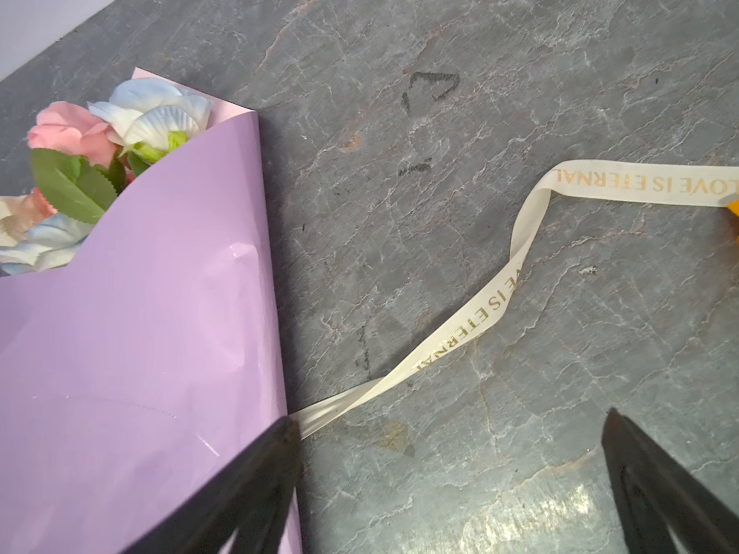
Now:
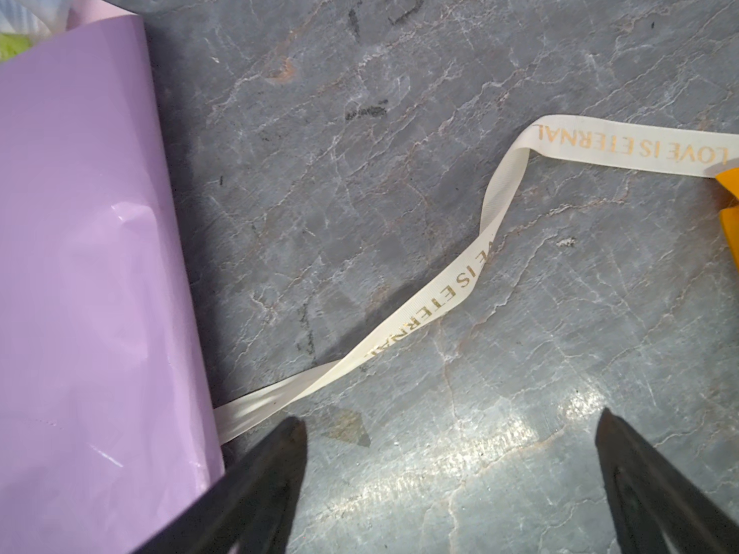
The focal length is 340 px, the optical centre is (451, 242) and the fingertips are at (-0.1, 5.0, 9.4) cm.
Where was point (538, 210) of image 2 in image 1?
[561, 242]
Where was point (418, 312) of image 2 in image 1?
[456, 331]
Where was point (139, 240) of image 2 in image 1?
[245, 271]
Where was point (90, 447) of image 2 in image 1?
[196, 436]
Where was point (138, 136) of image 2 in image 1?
[249, 195]
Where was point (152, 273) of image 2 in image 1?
[252, 297]
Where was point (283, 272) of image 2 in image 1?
[347, 300]
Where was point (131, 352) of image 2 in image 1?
[232, 359]
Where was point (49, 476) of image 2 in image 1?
[166, 459]
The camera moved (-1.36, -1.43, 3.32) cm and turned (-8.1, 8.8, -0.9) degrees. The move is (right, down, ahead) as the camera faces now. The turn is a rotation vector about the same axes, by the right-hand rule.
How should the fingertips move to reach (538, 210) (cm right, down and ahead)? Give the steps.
In image 1: (561, 242)
Lens distortion: small
With the camera's turn undone = (561, 242) rotated by (8.1, -8.8, 0.9) degrees = (507, 196)
Parallax in x = 507 - 538 = -31 px
Pixels from centre = 507 - 451 = 56 px
Depth = (focal length · move right - pixels from centre · move ahead) / parallax = (340 · (-1.36) - 56 · 3.32) / (-31) = (-462.4 - 185.92) / (-31) = -648.32 / (-31) = 20.9 cm
Right of the camera ≈ 5.4 cm
Down from the camera ≈ -1.8 cm
Offset = (right, down, depth) - fingertips = (5.4, -1.8, 20.9) - (-0.1, 5.0, 9.4) = (5.5, -6.8, 11.5) cm
Is that point where the fingertips would close? no
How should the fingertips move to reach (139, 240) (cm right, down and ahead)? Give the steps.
In image 1: (245, 271)
Lens distortion: small
With the camera's turn undone = (245, 271) rotated by (8.1, -8.8, 0.9) degrees = (166, 219)
Parallax in x = 166 - 139 = 27 px
Pixels from centre = 166 - 451 = -285 px
Depth = (focal length · move right - pixels from centre · move ahead) / parallax = (340 · (-1.36) - (-285) · 3.32) / 27 = (-462.4 - (-946.2)) / 27 = 483.8 / 27 = 17.9 cm
Right of the camera = (x - centre x) · depth / focal length = (139 - 451) · 17.9 / 340 = -16.4 cm
Down from the camera = (y - centre y) · depth / focal length = (240 - 242) · 17.9 / 340 = -0.1 cm
Offset = (right, down, depth) - fingertips = (-16.4, -0.1, 17.9) - (-0.1, 5.0, 9.4) = (-16.3, -5.1, 8.5) cm
Is that point where the fingertips would close? no
